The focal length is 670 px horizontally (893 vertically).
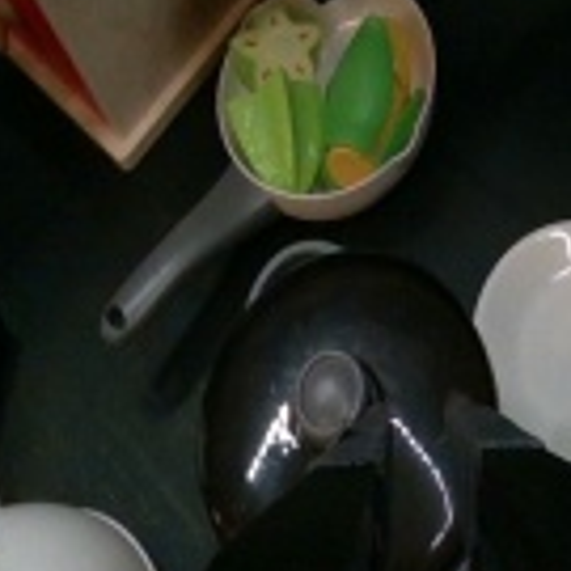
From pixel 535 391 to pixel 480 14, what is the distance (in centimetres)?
19.2

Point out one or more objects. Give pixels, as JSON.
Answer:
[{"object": "dark lidded pot", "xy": [344, 408]}]

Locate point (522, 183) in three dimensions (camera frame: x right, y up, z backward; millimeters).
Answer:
(126, 41, -344)

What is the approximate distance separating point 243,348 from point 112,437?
120 mm

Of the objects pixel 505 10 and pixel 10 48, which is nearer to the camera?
pixel 505 10

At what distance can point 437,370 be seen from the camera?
246mm

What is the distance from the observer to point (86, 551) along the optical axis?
0.962ft

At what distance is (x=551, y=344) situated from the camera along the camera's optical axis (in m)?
0.301

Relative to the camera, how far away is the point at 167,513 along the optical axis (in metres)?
0.333

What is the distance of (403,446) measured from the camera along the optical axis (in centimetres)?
23.4

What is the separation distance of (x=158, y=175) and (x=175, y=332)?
0.087 metres

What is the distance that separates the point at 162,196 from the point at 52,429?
0.119 meters

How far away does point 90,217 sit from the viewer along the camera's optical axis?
1.405 ft

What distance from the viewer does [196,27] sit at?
1.447 ft

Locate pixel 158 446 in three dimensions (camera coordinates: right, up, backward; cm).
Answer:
(-6.4, -6.2, -34.9)

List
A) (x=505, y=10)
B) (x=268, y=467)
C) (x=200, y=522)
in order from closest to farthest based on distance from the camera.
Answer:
(x=268, y=467) → (x=200, y=522) → (x=505, y=10)

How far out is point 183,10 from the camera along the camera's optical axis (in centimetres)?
43.1

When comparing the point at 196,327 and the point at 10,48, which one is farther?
the point at 10,48
